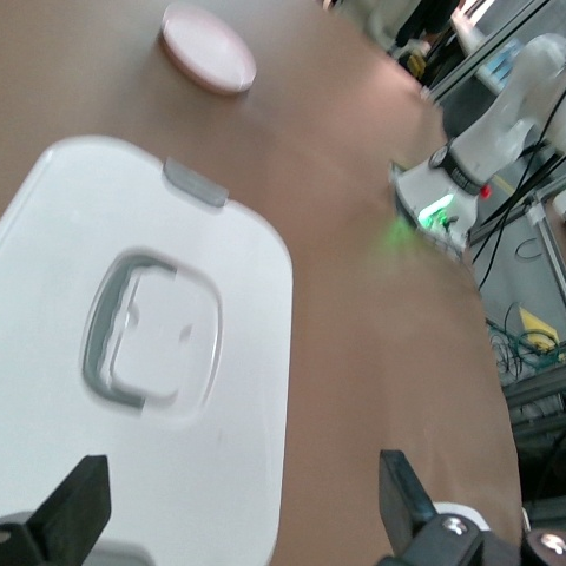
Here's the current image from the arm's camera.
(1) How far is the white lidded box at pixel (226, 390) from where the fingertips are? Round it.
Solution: 0.19 m
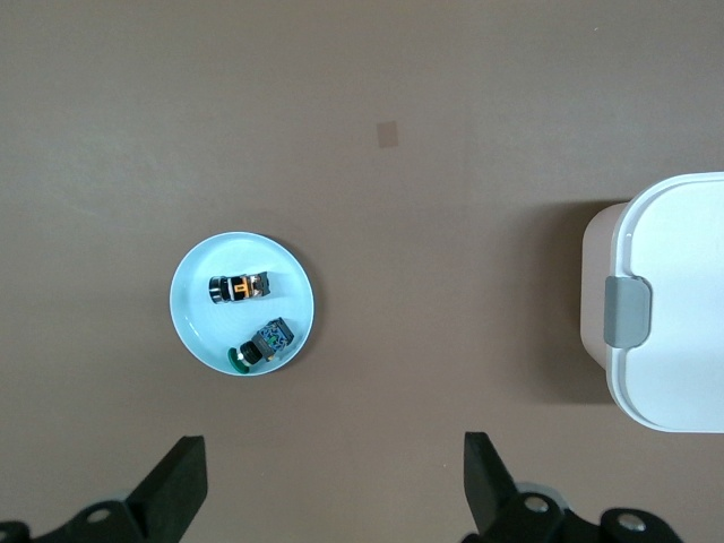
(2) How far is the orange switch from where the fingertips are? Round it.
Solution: 0.39 m
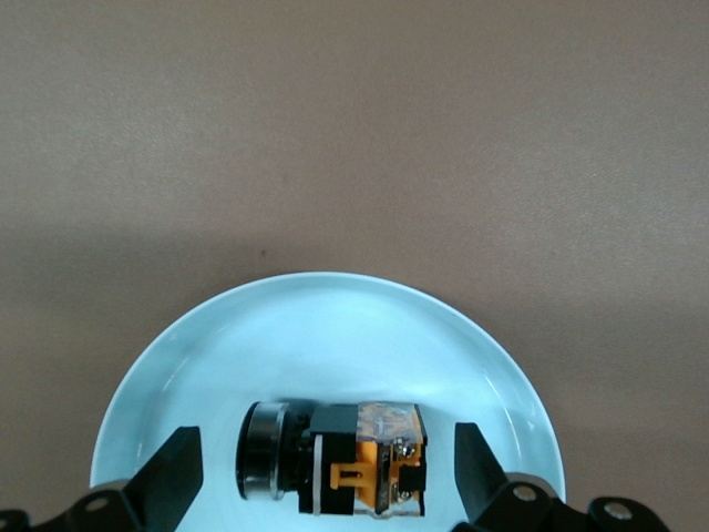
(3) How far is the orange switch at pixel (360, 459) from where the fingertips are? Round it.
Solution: 0.02 m
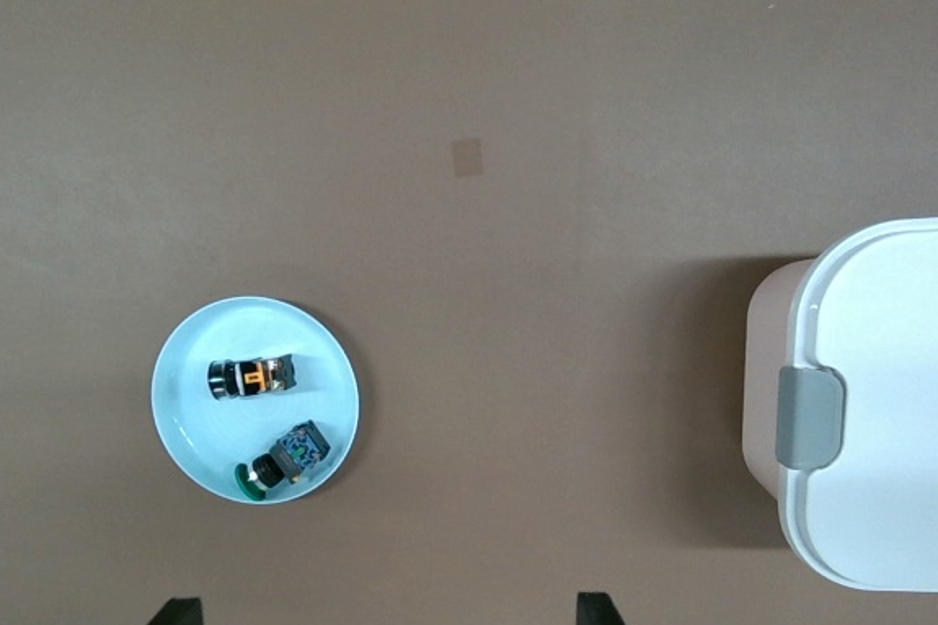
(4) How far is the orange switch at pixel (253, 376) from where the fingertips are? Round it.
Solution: 0.39 m
